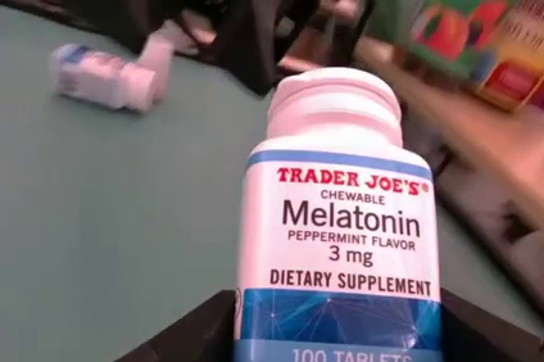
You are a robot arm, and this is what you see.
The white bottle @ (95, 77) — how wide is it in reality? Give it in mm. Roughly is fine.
48
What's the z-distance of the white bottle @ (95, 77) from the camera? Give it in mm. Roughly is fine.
371
